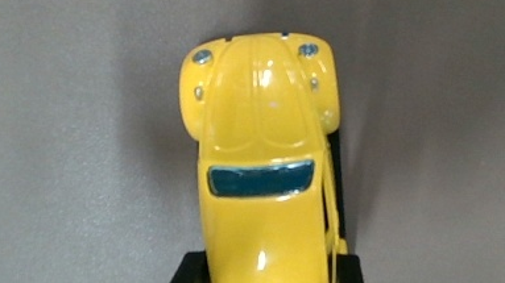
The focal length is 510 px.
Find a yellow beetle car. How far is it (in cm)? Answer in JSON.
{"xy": [259, 95], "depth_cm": 14.6}
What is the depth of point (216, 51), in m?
0.153
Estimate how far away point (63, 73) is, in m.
0.166
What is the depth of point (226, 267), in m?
0.144
